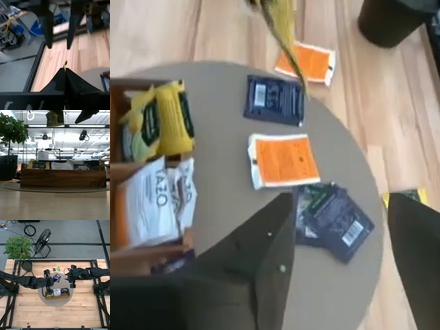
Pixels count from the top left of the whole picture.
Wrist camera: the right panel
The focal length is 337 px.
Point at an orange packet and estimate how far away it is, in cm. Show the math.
Position in the image: (282, 158)
Opposite edges: (250, 161), (312, 156)
Size in the image = √((312 - 250)² + (161 - 156)²) = 62 px
Physical size ≈ 7.7 cm
Distance from the camera = focal length × physical size / size in the image = 337 × 7.7 / 62 = 41.9 cm
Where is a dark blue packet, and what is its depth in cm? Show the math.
Position in the image: (273, 98)
Opposite edges: (247, 97), (304, 103)
Size in the image = √((304 - 247)² + (103 - 97)²) = 57 px
Physical size ≈ 7.4 cm
Distance from the camera = focal length × physical size / size in the image = 337 × 7.4 / 57 = 43.8 cm
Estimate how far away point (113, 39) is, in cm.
40.2
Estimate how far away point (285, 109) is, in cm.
43.1
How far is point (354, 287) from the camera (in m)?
0.365
